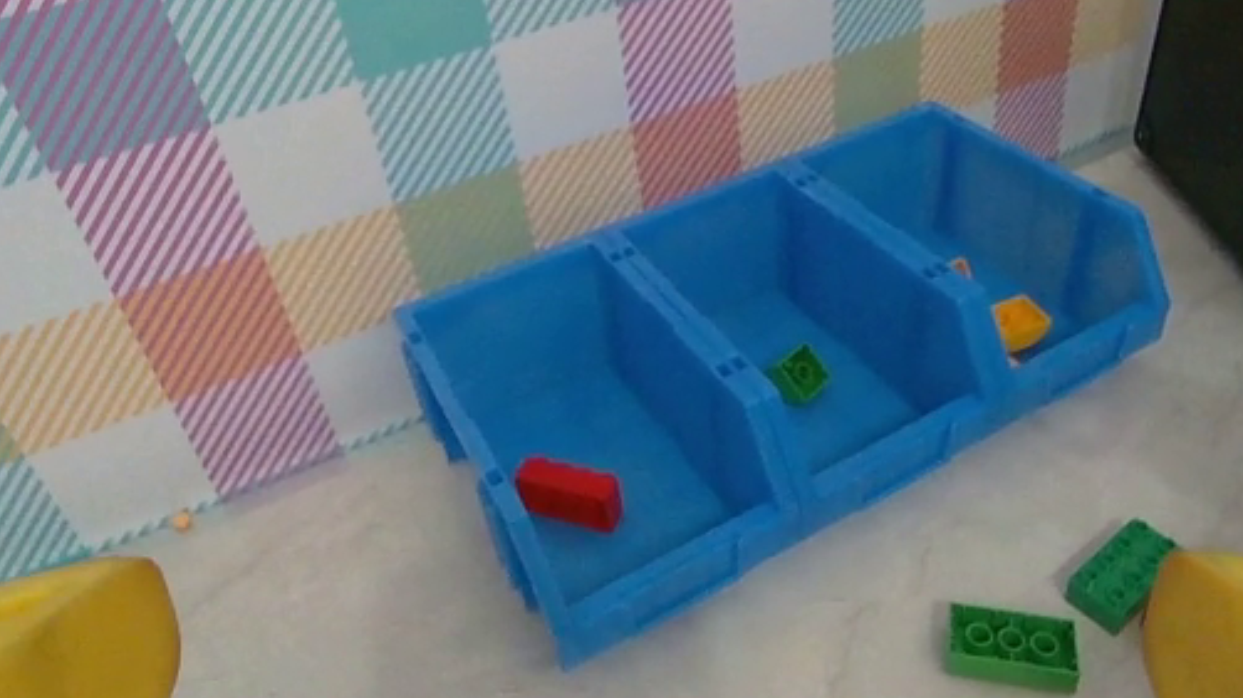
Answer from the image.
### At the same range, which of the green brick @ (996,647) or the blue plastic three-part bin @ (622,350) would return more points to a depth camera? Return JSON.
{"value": "the blue plastic three-part bin"}

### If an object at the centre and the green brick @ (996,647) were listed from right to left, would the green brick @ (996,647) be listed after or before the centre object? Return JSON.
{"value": "before"}

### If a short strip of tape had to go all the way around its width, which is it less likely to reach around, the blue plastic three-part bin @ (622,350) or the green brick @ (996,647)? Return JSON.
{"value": "the blue plastic three-part bin"}

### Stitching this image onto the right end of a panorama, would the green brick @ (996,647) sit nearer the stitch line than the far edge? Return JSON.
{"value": "no"}

